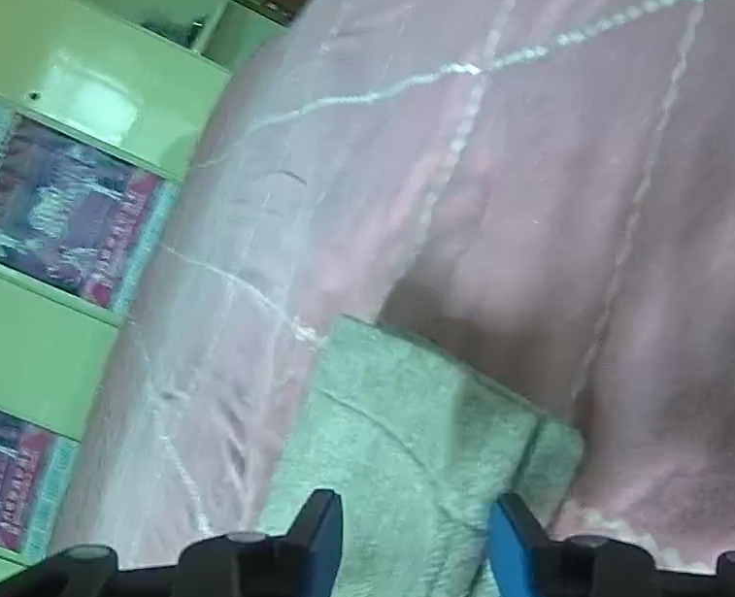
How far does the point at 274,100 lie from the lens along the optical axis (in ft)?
2.260

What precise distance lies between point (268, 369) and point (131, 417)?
16.91 inches

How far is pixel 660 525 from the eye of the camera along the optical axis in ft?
0.367

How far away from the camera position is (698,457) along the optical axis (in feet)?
0.357

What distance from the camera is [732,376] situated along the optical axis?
0.108m

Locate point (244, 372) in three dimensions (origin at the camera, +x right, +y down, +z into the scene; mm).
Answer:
(-70, 41, 406)

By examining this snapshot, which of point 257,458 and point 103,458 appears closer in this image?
point 257,458

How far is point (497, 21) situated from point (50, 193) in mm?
1762

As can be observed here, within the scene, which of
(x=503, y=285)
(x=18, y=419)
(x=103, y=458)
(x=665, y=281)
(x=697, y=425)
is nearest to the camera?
(x=697, y=425)

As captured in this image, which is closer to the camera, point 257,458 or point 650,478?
point 650,478

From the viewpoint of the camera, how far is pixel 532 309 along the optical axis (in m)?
0.170

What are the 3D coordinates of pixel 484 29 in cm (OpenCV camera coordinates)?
(4.5, -10.7, 27.3)

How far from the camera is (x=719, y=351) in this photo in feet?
0.367

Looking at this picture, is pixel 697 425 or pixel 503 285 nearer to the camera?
pixel 697 425

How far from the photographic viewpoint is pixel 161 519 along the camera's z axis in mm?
464

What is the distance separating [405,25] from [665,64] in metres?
0.252

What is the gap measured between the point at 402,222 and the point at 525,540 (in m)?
0.185

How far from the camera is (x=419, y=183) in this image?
27.2cm

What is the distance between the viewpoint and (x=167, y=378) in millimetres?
617

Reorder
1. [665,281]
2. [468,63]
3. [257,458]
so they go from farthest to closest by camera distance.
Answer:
1. [257,458]
2. [468,63]
3. [665,281]

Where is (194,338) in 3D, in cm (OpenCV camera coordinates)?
(-13.7, 3.0, 56.6)

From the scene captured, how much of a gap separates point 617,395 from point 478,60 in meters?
0.173

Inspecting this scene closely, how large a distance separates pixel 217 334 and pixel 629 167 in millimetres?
387
